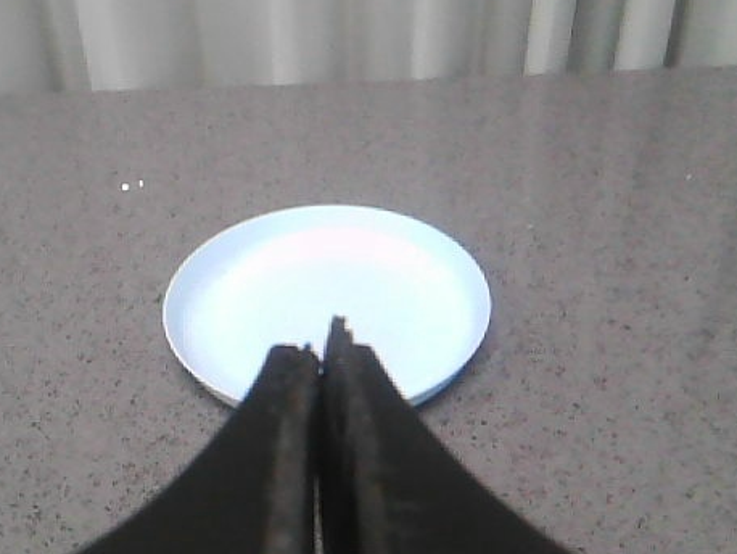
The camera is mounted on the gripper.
Point (670, 234) and point (42, 147): which one is nearer to the camera?
point (670, 234)
Point (82, 49) and point (596, 160): which one is nearer to the camera?
point (596, 160)
Point (197, 532) and point (372, 184): which one is nearer to the camera?
point (197, 532)
Depth estimate for point (229, 41), please. [centimetres] Leave out the unit.
71.5
